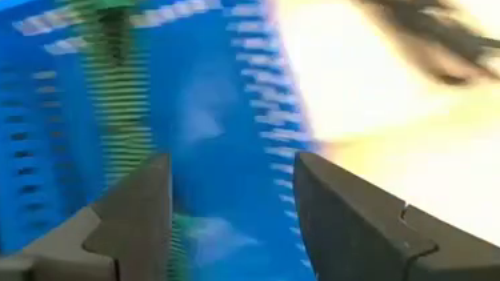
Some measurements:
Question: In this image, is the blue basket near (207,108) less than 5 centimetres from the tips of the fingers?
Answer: no

